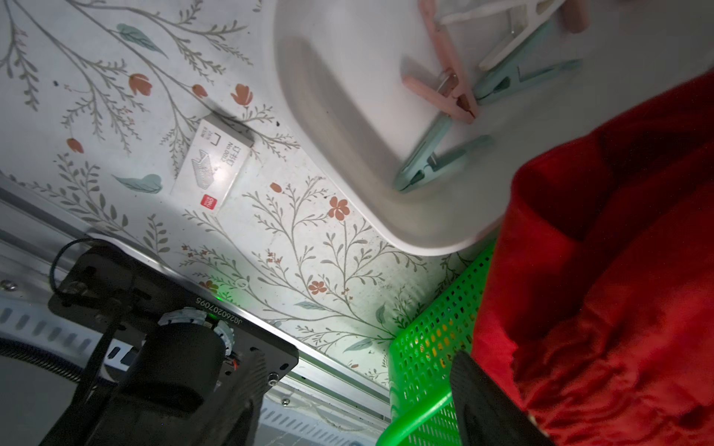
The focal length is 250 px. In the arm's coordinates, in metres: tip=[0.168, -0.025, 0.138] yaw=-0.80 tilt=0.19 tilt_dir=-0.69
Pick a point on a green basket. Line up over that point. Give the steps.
Green basket: pixel (425, 347)
Spot straight below the gripper: (328, 220)
Error right in the image ~ 0.077 m
Error up in the image ~ -0.106 m
Image right, in the arm's axes = (cos(yaw), sin(yaw)) = (cos(-0.80), sin(-0.80)) = (0.697, -0.717)
Image up, in the arm's axes = (-sin(yaw), cos(yaw)) = (0.717, 0.697)
Move = error right * image right + error up * image up = 0.077 * (0.697, -0.717) + (-0.106) * (0.717, 0.697) = (-0.022, -0.129) m
New position = tip + move = (0.168, -0.025) + (-0.022, -0.129) = (0.146, -0.154) m
Length of the move = sqrt((-0.022)**2 + (-0.129)**2) = 0.131 m
Lined up before moving (within 0.02 m)? 0.131 >= 0.02, so no
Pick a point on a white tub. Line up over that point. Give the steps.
White tub: pixel (343, 48)
Spot straight below the gripper: (328, 220)
Error right in the image ~ 0.015 m
Error up in the image ~ 0.111 m
Image right, in the arm's axes = (cos(yaw), sin(yaw)) = (cos(-0.80), sin(-0.80)) = (0.697, -0.717)
Image up, in the arm's axes = (-sin(yaw), cos(yaw)) = (0.717, 0.697)
Move = error right * image right + error up * image up = 0.015 * (0.697, -0.717) + 0.111 * (0.717, 0.697) = (0.090, 0.067) m
New position = tip + move = (0.168, -0.025) + (0.090, 0.067) = (0.258, 0.042) m
Length of the move = sqrt(0.090**2 + 0.067**2) = 0.112 m
Lined up before moving (within 0.02 m)? 0.112 >= 0.02, so no
